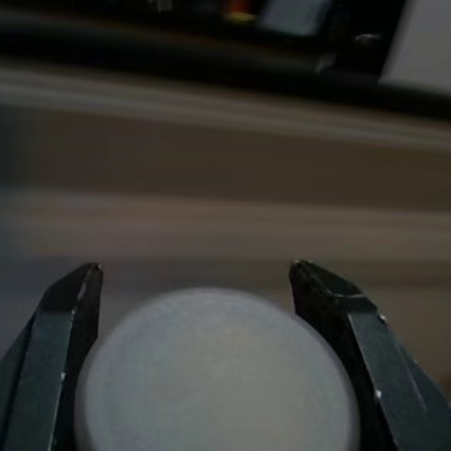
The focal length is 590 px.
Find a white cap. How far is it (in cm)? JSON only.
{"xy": [218, 409], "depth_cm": 7.1}
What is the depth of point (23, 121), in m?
0.148
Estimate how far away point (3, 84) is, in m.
0.141
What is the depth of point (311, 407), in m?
0.071
